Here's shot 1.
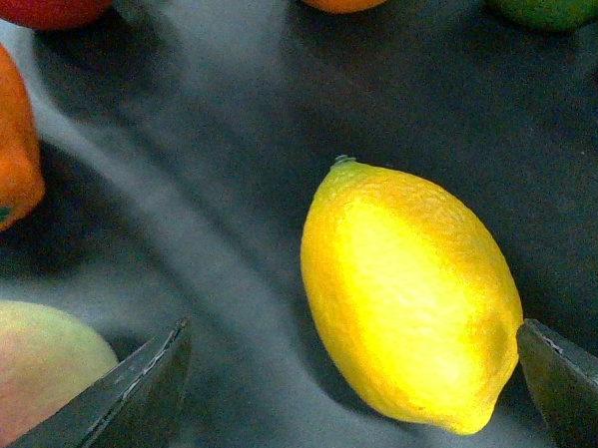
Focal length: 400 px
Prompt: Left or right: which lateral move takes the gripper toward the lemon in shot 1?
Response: right

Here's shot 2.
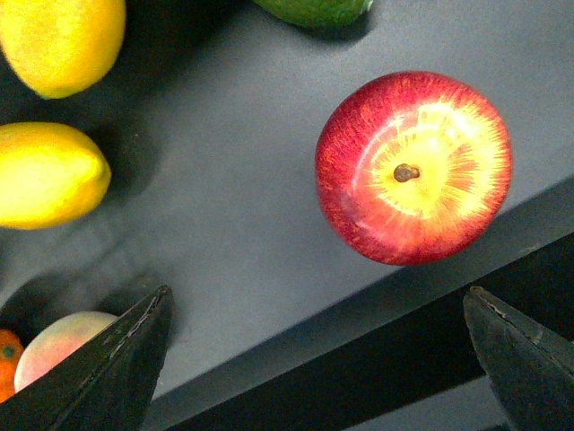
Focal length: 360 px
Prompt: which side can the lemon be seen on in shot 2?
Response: left

